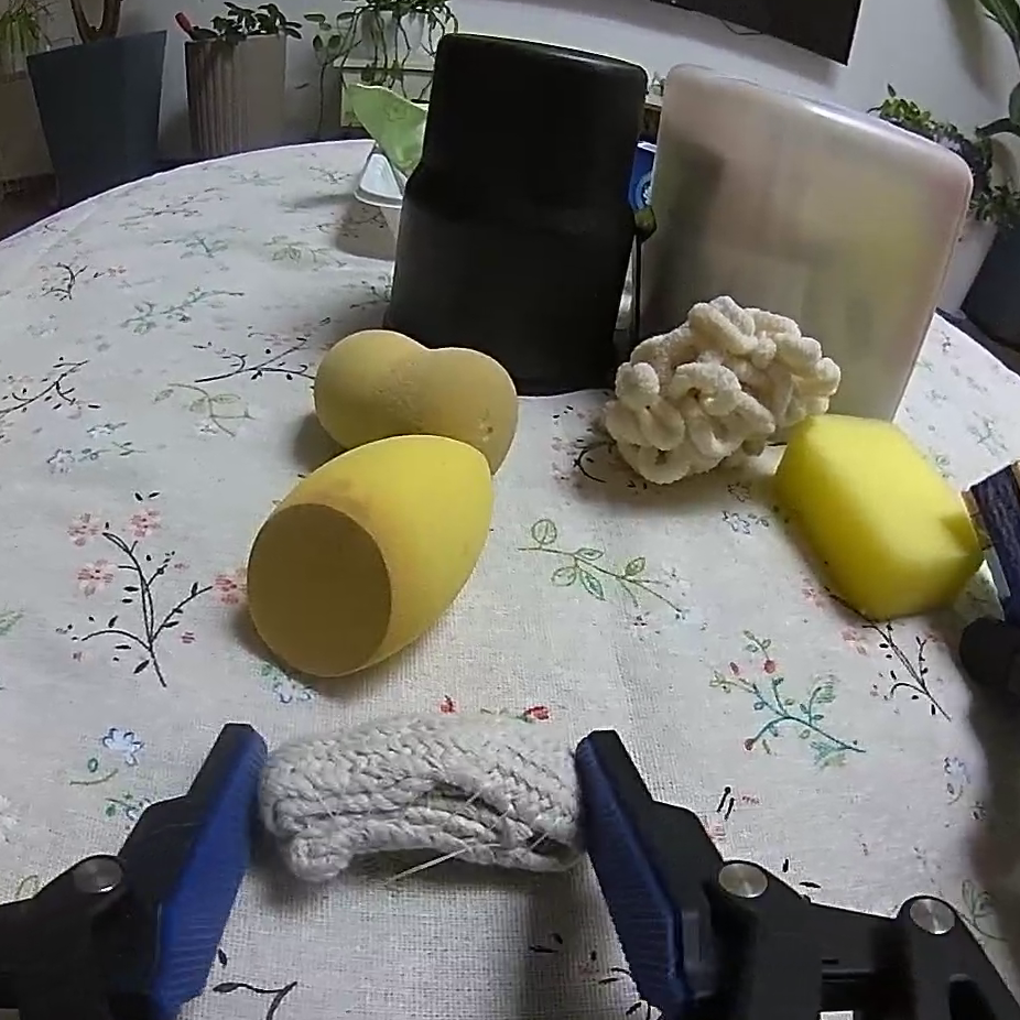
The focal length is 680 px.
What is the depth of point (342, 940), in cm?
10.2
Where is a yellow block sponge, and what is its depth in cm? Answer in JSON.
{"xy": [876, 514], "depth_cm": 15.5}
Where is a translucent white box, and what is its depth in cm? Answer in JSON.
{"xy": [799, 234], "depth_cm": 16.3}
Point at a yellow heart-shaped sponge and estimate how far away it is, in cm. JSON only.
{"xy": [413, 404], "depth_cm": 15.7}
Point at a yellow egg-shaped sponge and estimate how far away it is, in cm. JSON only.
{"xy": [369, 570], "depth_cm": 12.1}
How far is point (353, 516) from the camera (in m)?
0.12
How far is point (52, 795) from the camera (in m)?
0.11
